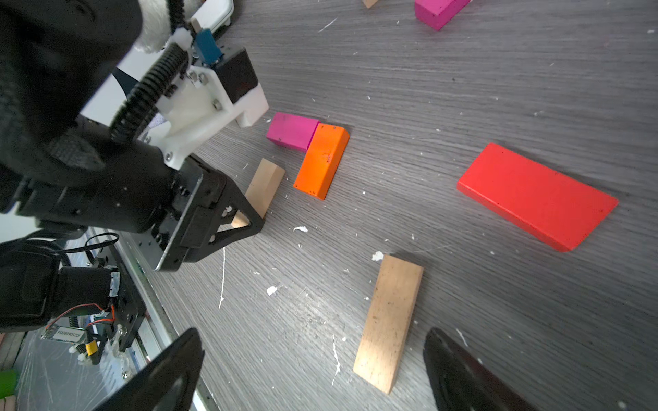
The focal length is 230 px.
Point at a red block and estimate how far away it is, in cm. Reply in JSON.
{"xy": [553, 206], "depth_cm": 11.8}
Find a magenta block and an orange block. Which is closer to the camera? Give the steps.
Magenta block: pixel (291, 132), depth ≈ 22.7 cm
Orange block: pixel (330, 140), depth ≈ 20.0 cm
Comparison: 20.0 < 22.7
Answer: orange block
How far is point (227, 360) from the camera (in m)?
0.23
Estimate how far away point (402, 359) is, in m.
0.15
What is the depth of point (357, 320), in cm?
16.9
